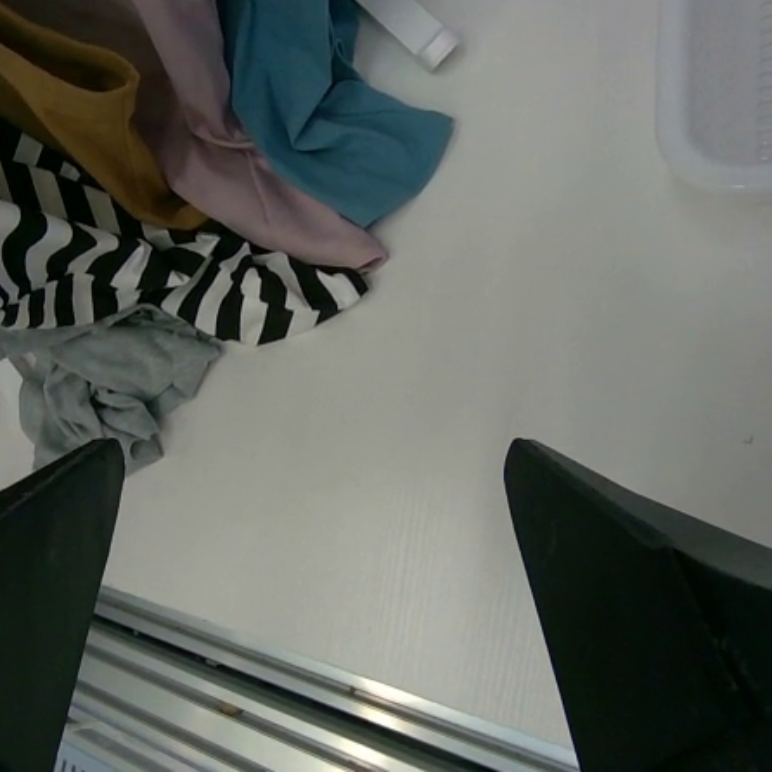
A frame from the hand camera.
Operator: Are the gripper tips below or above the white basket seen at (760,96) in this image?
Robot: below
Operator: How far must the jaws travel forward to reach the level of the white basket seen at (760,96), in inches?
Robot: roughly 11.8 in
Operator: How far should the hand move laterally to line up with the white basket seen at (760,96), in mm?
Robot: right: 268 mm
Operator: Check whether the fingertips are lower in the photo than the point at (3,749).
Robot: no
